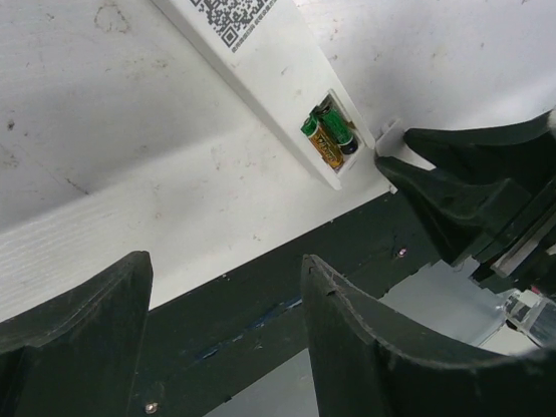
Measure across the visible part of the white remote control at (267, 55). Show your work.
Actual size ≈ 3.7 cm
Opposite edges: (232, 87), (304, 22)
Apparent size = √((304 - 232)² + (87 - 22)²) = 97 px
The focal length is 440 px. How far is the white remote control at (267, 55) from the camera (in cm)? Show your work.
Depth = focal length · actual size / apparent size = 440 · 3.7 / 97 = 16.8 cm
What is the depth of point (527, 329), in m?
0.790
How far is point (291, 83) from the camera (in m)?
0.180
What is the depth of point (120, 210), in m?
0.187
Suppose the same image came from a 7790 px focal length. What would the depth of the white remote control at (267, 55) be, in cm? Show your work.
Depth = focal length · actual size / apparent size = 7790 · 3.7 / 97 = 297.1 cm
